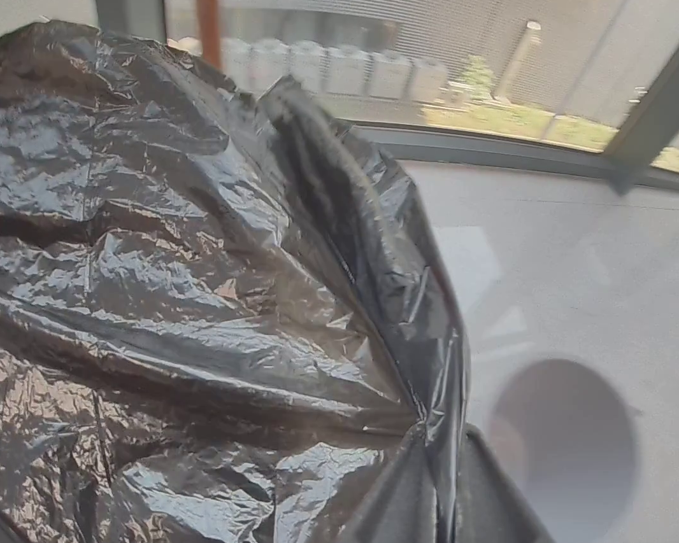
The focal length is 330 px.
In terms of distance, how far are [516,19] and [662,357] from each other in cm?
94.3

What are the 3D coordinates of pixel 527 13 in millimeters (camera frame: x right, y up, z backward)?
(408, 628, -570)

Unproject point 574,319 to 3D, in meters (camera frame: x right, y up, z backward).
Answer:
(0.518, -0.118, -0.617)

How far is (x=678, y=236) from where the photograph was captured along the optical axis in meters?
0.83

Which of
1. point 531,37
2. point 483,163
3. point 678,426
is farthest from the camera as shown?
point 483,163

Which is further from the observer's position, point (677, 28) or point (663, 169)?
point (663, 169)

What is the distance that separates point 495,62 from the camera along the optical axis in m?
0.68

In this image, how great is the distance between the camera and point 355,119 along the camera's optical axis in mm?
826

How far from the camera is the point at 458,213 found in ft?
2.51

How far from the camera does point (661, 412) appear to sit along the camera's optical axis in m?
0.49

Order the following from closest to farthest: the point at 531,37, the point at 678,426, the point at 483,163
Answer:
the point at 678,426 → the point at 531,37 → the point at 483,163

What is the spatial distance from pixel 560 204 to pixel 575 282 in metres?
0.30

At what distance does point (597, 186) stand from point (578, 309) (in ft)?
2.00

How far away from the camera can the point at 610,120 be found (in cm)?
81.5

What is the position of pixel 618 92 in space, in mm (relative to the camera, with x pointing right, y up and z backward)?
(865, 593, -725)

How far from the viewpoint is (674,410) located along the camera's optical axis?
48.4 cm

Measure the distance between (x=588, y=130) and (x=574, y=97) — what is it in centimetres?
18.3

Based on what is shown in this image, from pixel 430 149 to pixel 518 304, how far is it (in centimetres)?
47.6

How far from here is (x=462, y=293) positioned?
64.3cm

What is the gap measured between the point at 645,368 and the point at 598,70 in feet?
2.84

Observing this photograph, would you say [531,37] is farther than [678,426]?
Yes

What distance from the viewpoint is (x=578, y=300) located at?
2.122 ft

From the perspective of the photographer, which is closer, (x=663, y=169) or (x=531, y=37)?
(x=531, y=37)
